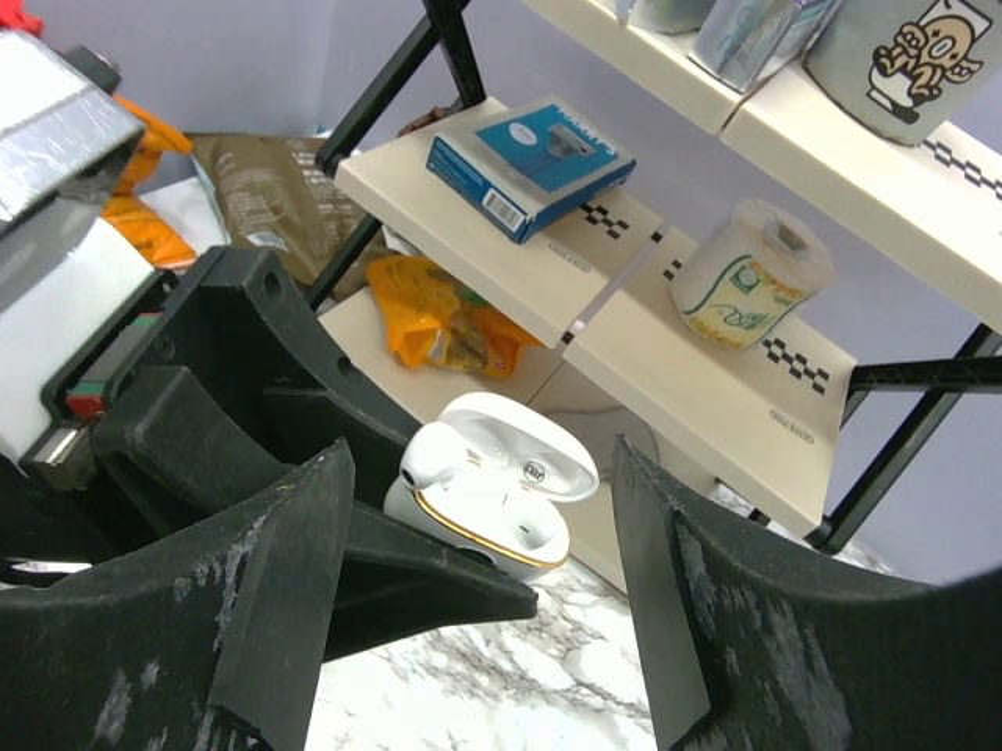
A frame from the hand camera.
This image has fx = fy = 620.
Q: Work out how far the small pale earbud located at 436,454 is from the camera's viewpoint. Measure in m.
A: 0.17 m.
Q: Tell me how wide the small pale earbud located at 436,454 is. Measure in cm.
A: 2 cm.
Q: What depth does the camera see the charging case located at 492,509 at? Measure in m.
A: 0.18 m.
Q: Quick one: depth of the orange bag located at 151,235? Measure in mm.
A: 638 mm.
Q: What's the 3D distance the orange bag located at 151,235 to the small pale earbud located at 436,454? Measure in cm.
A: 61 cm.
